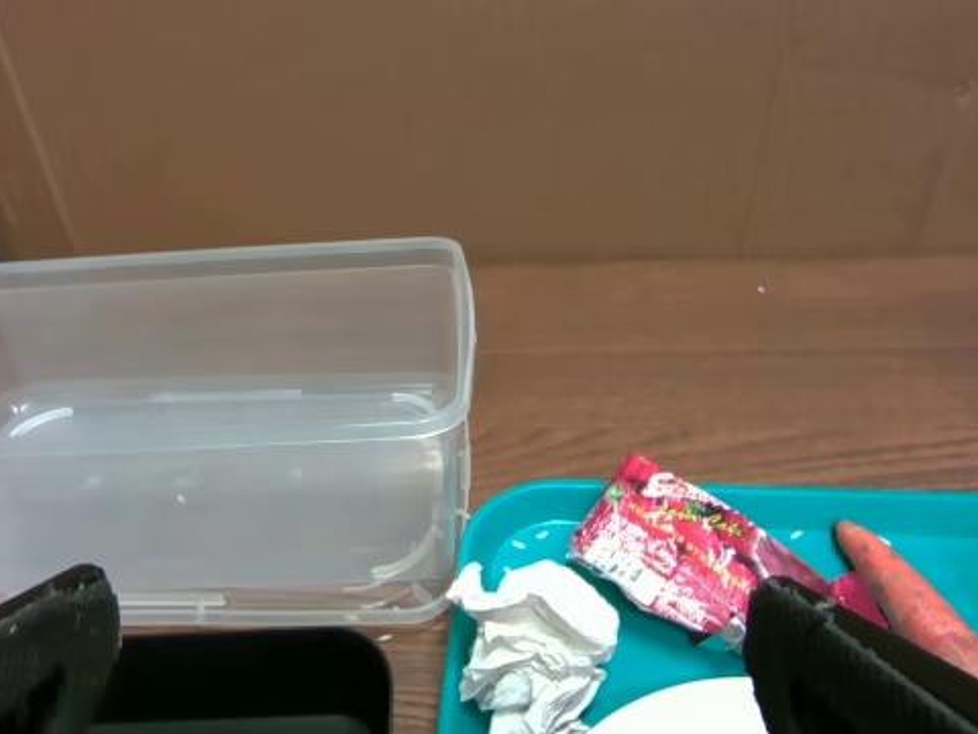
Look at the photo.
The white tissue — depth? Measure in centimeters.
The range from the camera to the white tissue is 24.5 cm.
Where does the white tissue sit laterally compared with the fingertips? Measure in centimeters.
The lateral shift required before the jaws line up with the white tissue is 4.3 cm right.
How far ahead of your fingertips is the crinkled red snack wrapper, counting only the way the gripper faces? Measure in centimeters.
The fingertips would come level with the crinkled red snack wrapper after a forward move of 15.8 cm.
